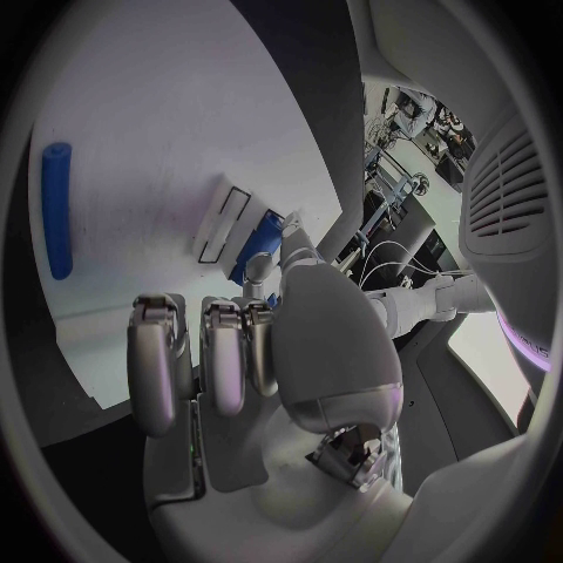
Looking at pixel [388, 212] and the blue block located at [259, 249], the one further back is pixel [388, 212].
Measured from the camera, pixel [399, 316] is 0.33 meters away.
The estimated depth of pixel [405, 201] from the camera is 1.11 meters.
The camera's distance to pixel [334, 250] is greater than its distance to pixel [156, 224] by 0.45 meters.
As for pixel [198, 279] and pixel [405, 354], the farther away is pixel [405, 354].
